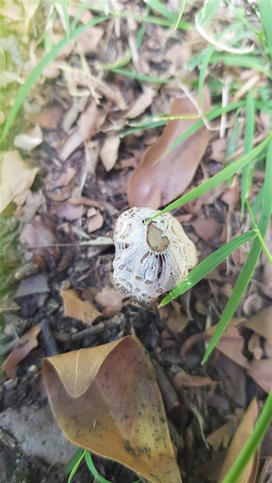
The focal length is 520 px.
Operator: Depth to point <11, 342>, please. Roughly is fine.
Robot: roughly 0.29 m
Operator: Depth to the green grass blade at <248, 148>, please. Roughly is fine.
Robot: roughly 0.31 m
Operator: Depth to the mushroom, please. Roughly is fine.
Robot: roughly 0.26 m
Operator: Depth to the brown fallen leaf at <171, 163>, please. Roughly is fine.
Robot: roughly 0.31 m
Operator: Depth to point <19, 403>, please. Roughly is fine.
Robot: roughly 0.28 m
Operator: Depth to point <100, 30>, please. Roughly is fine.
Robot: roughly 0.34 m
